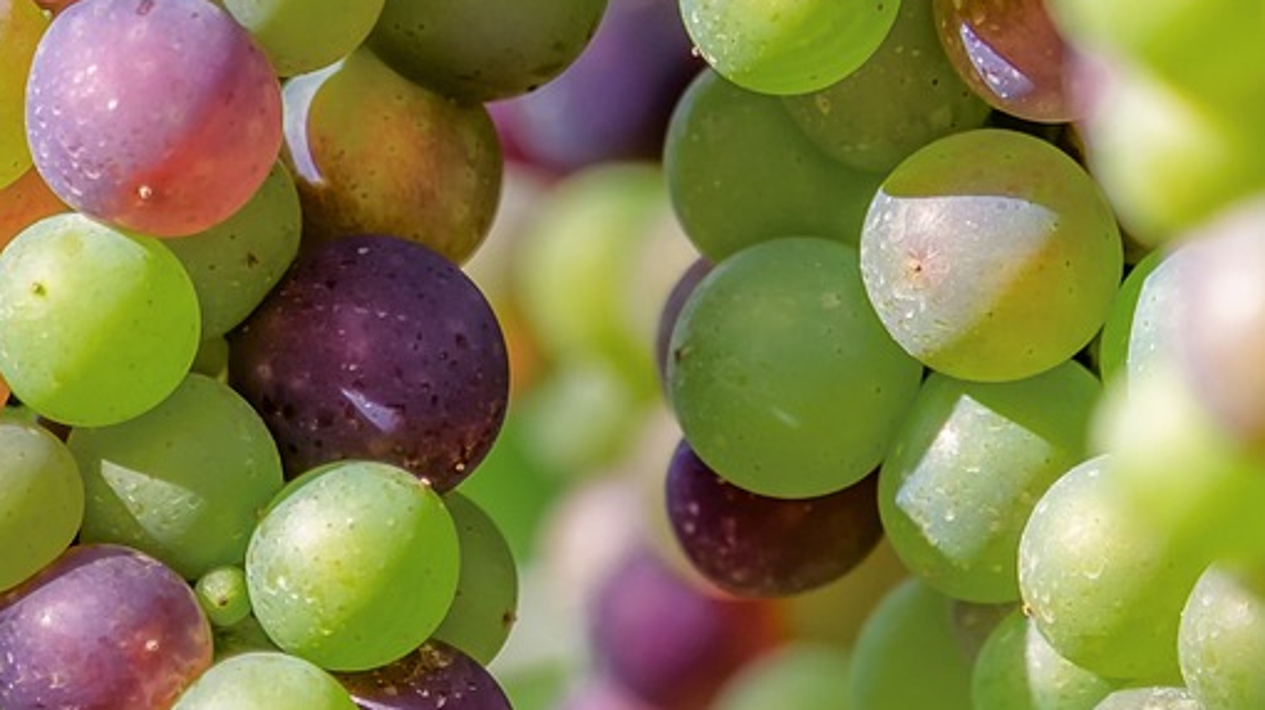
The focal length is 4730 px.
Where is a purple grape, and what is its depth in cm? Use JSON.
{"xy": [375, 361], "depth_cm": 24.9}
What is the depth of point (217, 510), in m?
0.250
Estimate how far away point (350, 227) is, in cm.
26.0
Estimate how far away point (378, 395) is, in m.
0.249
